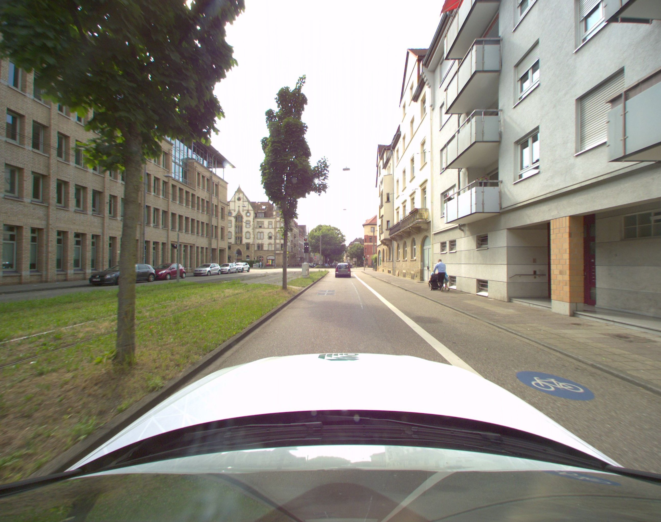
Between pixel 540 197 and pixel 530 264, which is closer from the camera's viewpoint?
pixel 540 197

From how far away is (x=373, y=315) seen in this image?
7.26 meters

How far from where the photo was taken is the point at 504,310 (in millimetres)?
7976

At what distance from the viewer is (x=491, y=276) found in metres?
10.6

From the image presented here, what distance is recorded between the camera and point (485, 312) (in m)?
7.73

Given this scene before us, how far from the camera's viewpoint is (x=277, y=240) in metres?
79.0

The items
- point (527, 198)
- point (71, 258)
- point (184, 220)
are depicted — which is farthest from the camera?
point (184, 220)

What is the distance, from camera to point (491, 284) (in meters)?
10.5

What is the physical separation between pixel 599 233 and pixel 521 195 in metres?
2.39

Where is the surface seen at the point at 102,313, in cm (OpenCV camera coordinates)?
(-666, 152, 708)

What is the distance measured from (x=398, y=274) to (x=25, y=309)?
26158 mm

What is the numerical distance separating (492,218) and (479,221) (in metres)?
0.96

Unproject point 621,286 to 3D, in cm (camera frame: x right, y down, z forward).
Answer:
(792, 74, 684)

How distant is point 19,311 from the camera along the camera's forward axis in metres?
7.65

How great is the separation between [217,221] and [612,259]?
1654 inches

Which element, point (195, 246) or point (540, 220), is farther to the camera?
point (195, 246)

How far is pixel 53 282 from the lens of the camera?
1677 centimetres

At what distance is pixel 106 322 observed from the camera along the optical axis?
19.9 ft

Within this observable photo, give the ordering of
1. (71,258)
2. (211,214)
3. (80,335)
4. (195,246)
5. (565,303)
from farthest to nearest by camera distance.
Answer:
(211,214) > (195,246) > (71,258) > (565,303) > (80,335)

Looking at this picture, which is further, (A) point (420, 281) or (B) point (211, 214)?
(B) point (211, 214)

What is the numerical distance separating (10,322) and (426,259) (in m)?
20.1

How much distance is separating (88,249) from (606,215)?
97.1 feet

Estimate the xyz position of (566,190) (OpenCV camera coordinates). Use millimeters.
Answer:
(6481, -1905, 6917)
